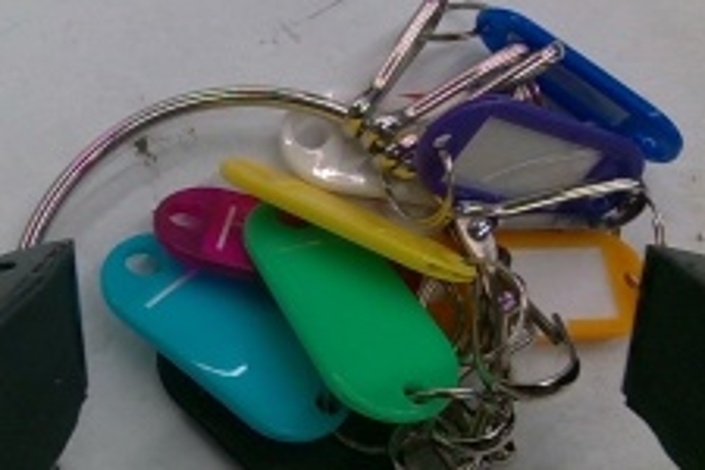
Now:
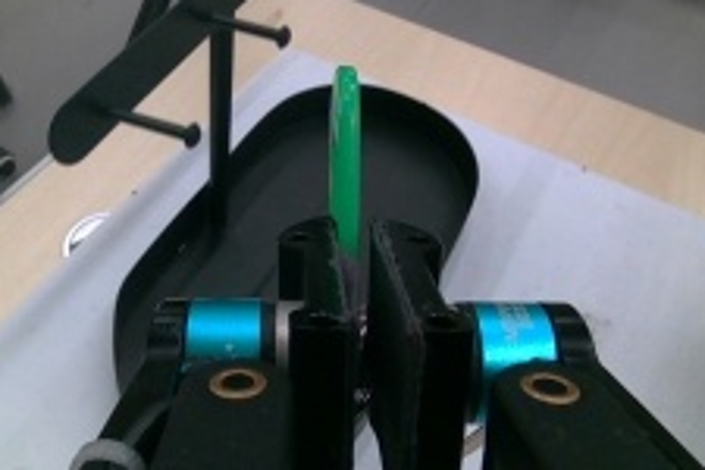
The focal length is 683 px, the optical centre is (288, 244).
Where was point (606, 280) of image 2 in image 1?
out of view
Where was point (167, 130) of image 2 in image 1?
out of view
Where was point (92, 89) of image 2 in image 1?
out of view
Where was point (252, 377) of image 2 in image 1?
on the gripper
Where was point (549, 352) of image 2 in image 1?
on the gripper
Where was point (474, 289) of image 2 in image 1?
out of view
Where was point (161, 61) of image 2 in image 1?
out of view
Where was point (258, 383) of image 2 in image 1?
on the gripper
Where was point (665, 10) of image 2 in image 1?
out of view
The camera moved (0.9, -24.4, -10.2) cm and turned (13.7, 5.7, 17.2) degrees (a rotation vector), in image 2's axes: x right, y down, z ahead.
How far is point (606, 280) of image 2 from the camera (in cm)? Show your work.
Match in image 1: out of view, so can't triangulate
Estimated depth ≈ 43.2 cm
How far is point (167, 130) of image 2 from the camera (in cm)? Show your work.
Match in image 1: out of view, so can't triangulate
Estimated depth ≈ 23.0 cm
